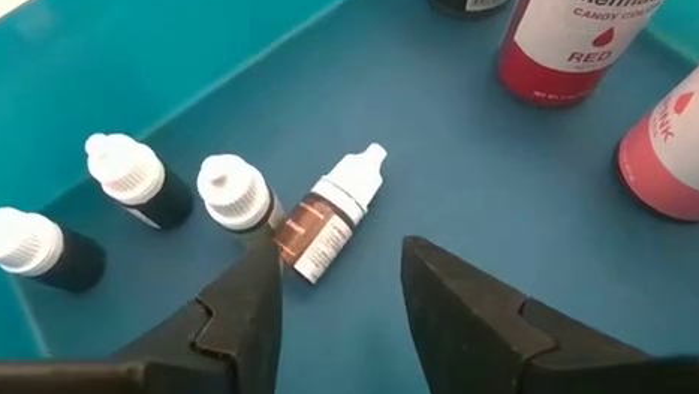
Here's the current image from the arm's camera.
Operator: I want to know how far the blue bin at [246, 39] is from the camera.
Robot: roughly 18.2 cm
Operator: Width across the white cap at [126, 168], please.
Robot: roughly 2.3 cm
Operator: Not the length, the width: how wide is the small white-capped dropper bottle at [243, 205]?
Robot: roughly 1.8 cm
